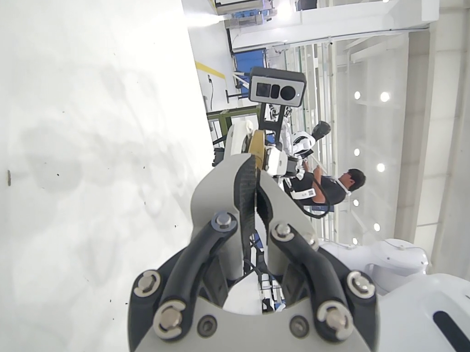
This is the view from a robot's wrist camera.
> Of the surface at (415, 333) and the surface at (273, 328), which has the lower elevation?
the surface at (273, 328)
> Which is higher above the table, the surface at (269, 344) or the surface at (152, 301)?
the surface at (269, 344)
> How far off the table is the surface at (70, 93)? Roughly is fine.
0 inches
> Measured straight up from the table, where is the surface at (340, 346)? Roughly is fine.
8 inches
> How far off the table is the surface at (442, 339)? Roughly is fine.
15 inches
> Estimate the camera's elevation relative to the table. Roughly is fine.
7 inches
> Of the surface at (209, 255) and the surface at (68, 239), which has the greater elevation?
the surface at (209, 255)
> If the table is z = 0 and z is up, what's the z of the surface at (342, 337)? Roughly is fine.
8 inches
